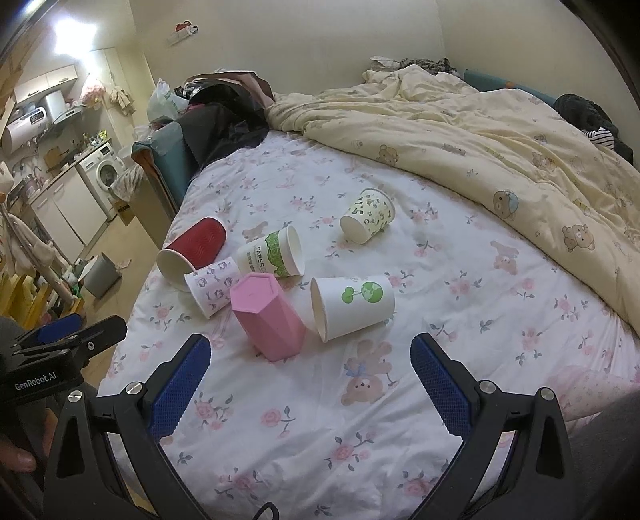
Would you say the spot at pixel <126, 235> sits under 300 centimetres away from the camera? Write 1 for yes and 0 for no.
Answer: 1
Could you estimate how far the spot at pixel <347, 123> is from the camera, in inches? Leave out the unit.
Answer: 23.1
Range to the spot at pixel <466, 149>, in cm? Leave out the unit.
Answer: 41.6
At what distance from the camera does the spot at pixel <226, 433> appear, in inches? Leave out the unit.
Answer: 8.1
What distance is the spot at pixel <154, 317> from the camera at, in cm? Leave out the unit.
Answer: 33.3
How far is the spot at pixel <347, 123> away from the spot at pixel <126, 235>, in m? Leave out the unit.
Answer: 1.947
